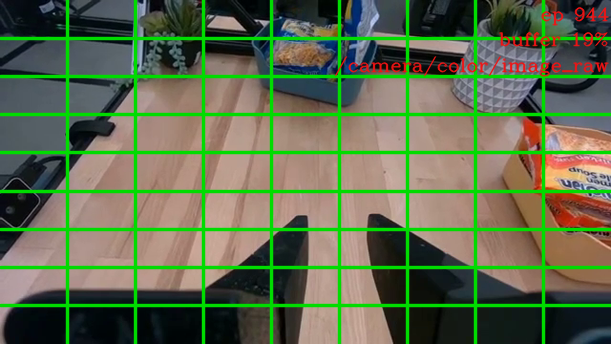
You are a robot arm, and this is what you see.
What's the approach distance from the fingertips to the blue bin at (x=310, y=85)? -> about 43.6 cm
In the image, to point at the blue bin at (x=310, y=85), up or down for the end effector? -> up
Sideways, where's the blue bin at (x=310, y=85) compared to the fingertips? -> left: 0.5 cm
